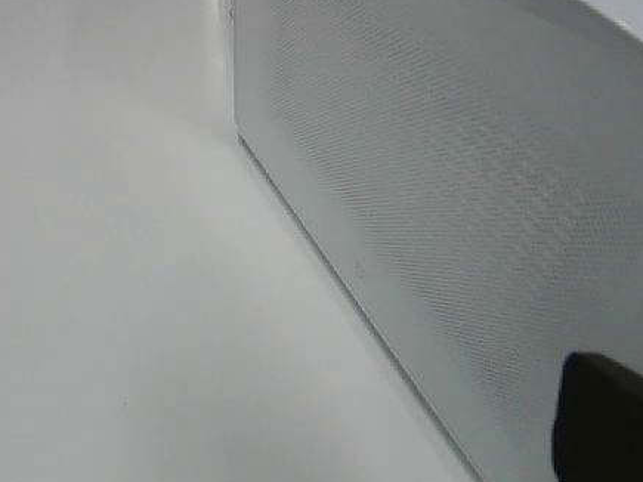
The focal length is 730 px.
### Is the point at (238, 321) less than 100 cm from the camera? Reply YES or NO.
YES

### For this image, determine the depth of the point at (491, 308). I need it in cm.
30.6 cm

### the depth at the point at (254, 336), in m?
0.416 m

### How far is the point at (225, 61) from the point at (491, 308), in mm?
358 mm

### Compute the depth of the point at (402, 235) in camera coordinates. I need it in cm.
35.1 cm

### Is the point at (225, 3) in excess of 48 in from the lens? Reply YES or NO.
NO

